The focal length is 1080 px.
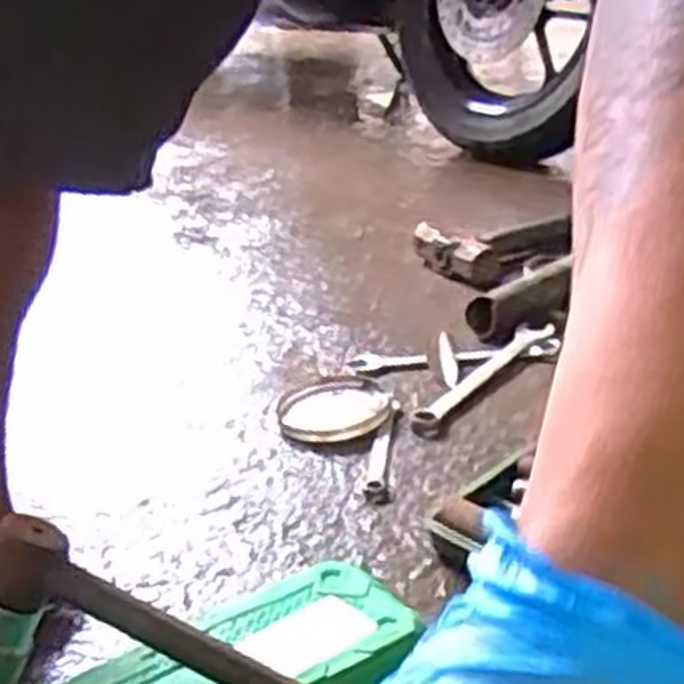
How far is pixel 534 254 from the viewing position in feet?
4.21

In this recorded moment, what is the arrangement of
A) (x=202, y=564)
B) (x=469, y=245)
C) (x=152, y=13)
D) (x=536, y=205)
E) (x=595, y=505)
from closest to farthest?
(x=595, y=505), (x=152, y=13), (x=202, y=564), (x=469, y=245), (x=536, y=205)

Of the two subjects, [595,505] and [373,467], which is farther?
[373,467]

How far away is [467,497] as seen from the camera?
0.82 meters

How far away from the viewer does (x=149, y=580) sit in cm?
79.5

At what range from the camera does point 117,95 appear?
1.655 feet

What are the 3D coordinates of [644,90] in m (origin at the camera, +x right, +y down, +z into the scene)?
(0.062, -0.051, 0.232)

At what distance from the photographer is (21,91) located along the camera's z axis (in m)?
0.48

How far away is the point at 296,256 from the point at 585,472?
1.20 m

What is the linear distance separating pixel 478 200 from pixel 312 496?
90.6cm

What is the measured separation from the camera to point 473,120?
5.456ft

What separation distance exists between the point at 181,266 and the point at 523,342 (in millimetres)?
648

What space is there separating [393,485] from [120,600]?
382mm

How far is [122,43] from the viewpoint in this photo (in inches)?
19.65

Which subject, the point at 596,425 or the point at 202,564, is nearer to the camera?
the point at 596,425

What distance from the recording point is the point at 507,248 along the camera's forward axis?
128.0cm

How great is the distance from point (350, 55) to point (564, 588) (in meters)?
2.30

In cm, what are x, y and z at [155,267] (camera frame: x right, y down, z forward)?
(-26.8, -10.7, 154.9)

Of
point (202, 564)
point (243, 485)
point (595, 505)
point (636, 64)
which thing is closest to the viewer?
point (595, 505)

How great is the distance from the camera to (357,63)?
2397 millimetres

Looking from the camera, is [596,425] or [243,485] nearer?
[596,425]

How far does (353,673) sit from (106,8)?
0.35 meters

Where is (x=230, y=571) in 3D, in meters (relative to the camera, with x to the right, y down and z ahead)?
(-0.084, 0.173, 0.799)
